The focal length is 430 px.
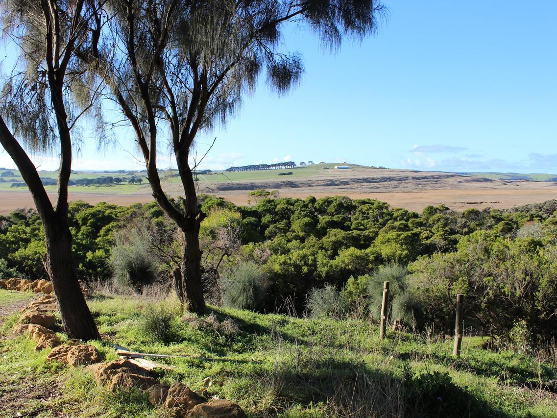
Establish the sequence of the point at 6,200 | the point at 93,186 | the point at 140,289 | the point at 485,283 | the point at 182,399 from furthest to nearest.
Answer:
the point at 93,186
the point at 6,200
the point at 140,289
the point at 485,283
the point at 182,399

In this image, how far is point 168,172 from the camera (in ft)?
28.3

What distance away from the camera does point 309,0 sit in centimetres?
707

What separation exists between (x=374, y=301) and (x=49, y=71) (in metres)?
9.14

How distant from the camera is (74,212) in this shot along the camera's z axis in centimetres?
2799

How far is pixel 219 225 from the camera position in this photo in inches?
789

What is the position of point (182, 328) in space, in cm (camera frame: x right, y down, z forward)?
(-158, 197, 705)

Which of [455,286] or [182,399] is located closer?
[182,399]

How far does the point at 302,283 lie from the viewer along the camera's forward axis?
14786mm

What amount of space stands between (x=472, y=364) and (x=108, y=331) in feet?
18.8

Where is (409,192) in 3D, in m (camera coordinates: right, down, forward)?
(24.02, -3.05, 78.22)

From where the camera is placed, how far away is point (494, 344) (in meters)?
9.94

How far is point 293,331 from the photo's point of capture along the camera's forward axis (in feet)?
25.9

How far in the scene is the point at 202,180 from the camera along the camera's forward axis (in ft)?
28.3

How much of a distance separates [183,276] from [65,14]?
4708 millimetres

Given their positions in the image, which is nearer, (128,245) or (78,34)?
(78,34)

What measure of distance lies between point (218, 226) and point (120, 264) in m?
7.37

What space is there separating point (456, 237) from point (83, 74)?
55.8 ft

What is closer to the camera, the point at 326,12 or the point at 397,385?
the point at 397,385

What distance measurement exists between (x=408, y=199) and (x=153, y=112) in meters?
58.5

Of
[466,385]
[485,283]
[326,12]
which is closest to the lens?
[466,385]

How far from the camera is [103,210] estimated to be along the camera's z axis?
25870 mm

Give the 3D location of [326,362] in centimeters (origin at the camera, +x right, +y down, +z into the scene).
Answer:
(54, 170, 474)
